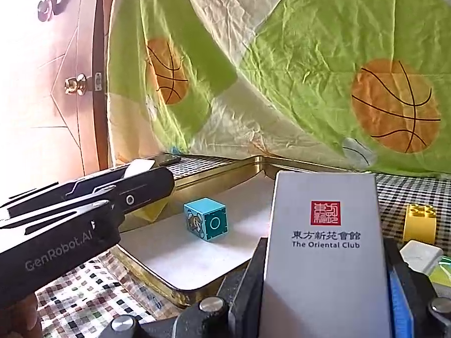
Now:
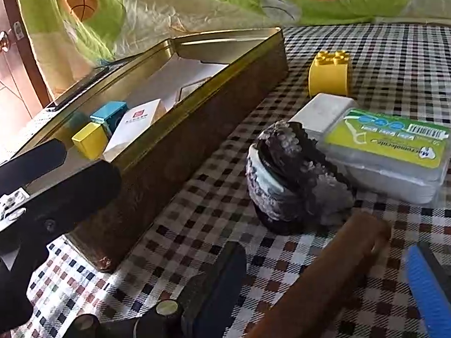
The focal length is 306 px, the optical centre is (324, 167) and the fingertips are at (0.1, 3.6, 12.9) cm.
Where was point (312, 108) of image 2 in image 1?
[409, 252]
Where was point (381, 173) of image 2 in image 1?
out of view
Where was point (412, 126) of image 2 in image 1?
out of view
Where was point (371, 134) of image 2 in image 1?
out of view
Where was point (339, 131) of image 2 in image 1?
[437, 273]
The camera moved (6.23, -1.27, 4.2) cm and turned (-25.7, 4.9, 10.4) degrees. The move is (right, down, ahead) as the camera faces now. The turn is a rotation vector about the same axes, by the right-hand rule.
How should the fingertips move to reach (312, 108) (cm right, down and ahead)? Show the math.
Same point in image 1: (409, 252)
Lens distortion: too large to triangulate
Estimated depth ~ 22.6 cm
Right of the camera = (x - centre x) * depth / focal length = (312 - 324) * 22.6 / 306 = -0.9 cm
Down from the camera = (y - centre y) * depth / focal length = (108 - 167) * 22.6 / 306 = -4.4 cm
Offset = (right, down, depth) - fingertips = (-0.9, -4.4, 22.6) - (0.1, 3.6, 12.9) = (-1.0, -8.0, 9.7) cm
Between the fingers? no
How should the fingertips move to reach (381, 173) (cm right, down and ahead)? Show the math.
Same point in image 1: out of view, so can't triangulate
Estimated depth ~ 16.7 cm
Right of the camera = (x - centre x) * depth / focal length = (381 - 324) * 16.7 / 306 = 3.1 cm
Down from the camera = (y - centre y) * depth / focal length = (173 - 167) * 16.7 / 306 = 0.3 cm
Offset = (right, down, depth) - fingertips = (3.1, 0.3, 16.7) - (0.1, 3.6, 12.9) = (3.0, -3.3, 3.8) cm
Between the fingers? no
